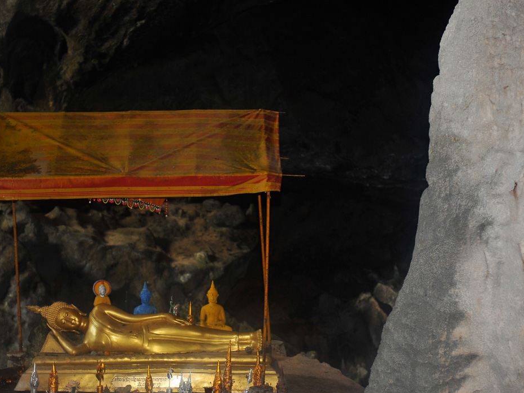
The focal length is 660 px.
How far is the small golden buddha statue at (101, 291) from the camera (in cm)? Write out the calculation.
Edge pixels: (101, 279), (101, 303)
Physical size: about 29.5 cm
Size in the image = 303 - 279 = 24 px
Depth = focal length * physical size / size in the image = 660 * 29.5 / 24 = 811.2 cm
